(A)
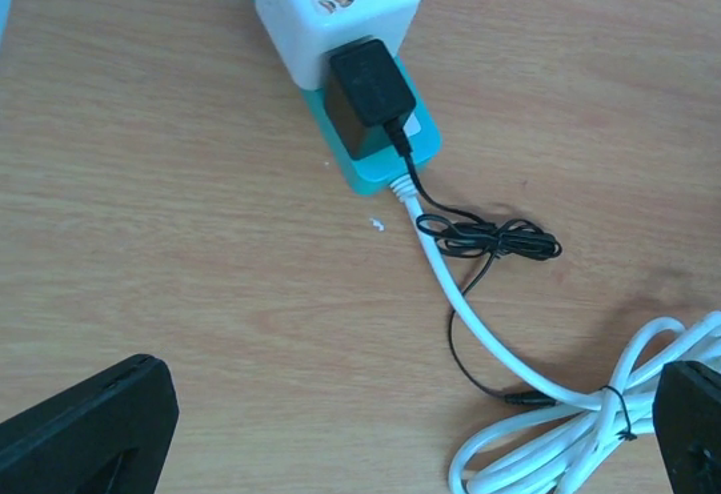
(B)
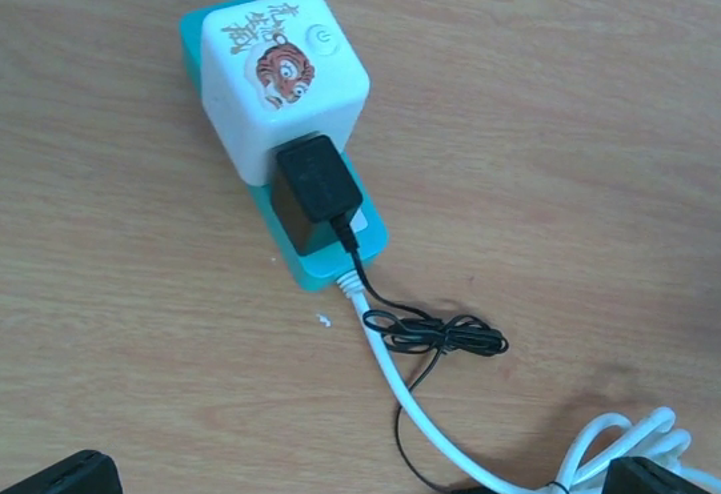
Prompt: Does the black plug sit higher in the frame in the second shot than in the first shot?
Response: No

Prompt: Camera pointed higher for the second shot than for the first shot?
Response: Yes

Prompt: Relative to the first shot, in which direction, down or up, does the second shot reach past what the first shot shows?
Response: Up

